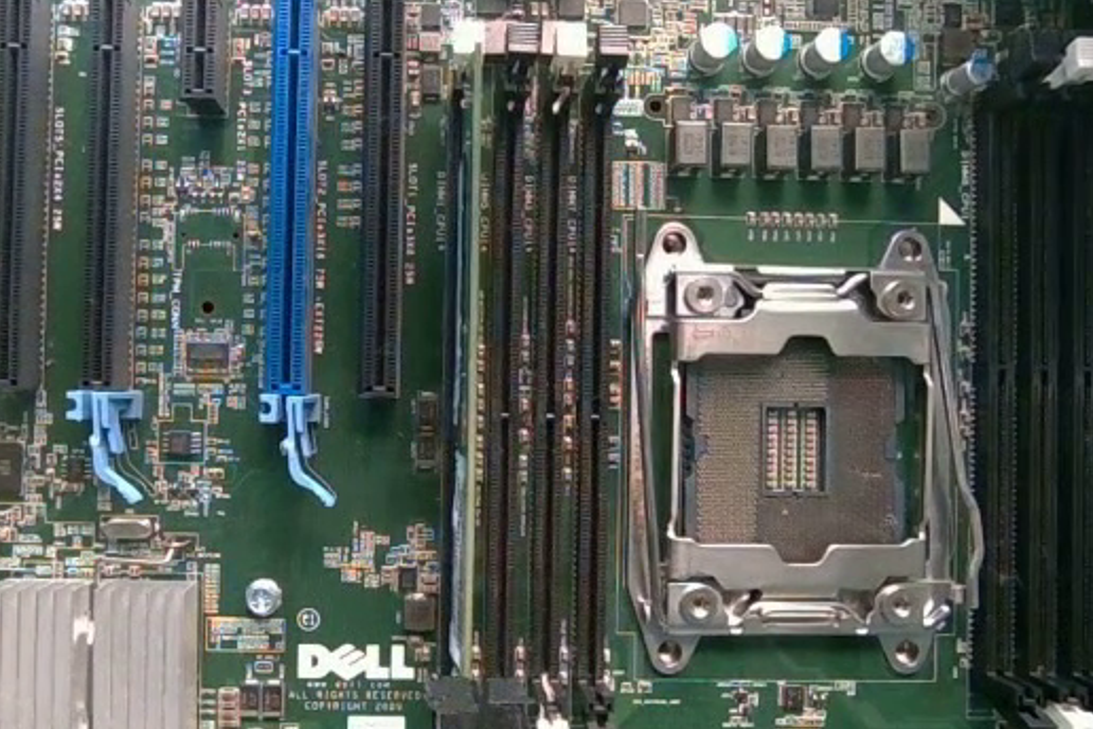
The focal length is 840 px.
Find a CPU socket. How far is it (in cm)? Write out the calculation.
Pixel: (793, 448)
Endpoints: (803, 270), (803, 634)
Apparent span = 634 - 270 = 364 px
Real span: about 8.4 cm
Depth = focal length * real span / apparent span = 840 * 8.4 / 364 = 19.4 cm
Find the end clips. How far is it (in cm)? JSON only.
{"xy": [475, 43], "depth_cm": 17.6}
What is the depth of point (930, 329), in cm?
19.4
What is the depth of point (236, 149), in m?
0.195
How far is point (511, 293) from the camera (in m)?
0.194
